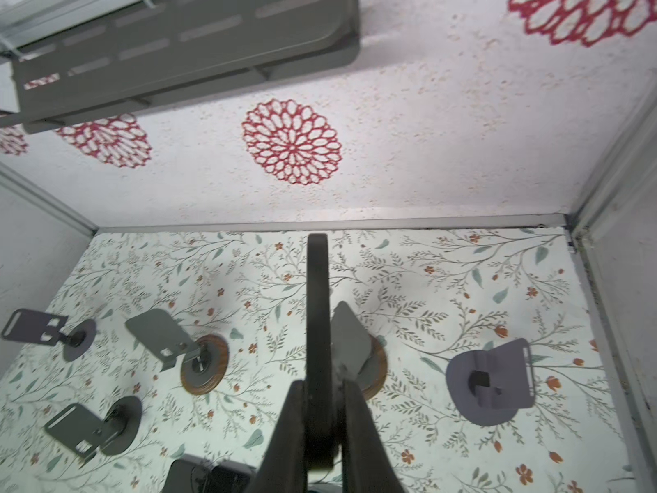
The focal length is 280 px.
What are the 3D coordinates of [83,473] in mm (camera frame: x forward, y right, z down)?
(462, -406, 353)

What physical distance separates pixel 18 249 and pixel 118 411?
53.6 cm

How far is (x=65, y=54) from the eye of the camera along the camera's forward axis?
0.329 metres

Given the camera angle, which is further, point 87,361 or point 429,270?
point 87,361

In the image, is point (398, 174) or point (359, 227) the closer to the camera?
point (398, 174)

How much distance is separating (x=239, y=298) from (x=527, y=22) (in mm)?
556

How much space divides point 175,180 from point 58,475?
525mm

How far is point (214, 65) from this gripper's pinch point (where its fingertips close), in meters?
0.254

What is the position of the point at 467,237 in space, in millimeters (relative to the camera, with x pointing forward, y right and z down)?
(475, 238, -15)

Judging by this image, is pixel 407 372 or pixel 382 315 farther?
pixel 382 315

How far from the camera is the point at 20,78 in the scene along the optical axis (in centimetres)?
36.1

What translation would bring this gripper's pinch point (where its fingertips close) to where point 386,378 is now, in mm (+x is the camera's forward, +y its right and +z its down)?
(310, 85, 131)

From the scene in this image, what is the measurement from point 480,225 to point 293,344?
14.81 inches

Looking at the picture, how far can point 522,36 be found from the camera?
286mm

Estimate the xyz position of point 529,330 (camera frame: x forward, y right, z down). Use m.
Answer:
(0.386, 0.277, 0.107)

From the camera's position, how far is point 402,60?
325 millimetres

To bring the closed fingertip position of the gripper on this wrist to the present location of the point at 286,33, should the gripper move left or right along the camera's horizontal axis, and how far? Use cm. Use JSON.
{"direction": "left", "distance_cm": 3.6}

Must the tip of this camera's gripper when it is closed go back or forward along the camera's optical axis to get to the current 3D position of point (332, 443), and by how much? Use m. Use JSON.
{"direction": "back", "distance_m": 0.023}

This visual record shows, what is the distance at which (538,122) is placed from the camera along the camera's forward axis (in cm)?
35.9

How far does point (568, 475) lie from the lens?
1.020 ft

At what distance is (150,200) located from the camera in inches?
26.39

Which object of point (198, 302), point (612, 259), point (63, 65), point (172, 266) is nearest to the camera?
point (63, 65)

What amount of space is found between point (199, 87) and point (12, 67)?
322 millimetres

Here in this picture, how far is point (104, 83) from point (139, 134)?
8.29 inches

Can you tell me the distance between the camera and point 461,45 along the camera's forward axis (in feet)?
0.992

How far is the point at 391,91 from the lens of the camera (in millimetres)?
358

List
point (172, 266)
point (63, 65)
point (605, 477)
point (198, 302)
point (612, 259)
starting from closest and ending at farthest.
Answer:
point (605, 477) < point (63, 65) < point (612, 259) < point (198, 302) < point (172, 266)
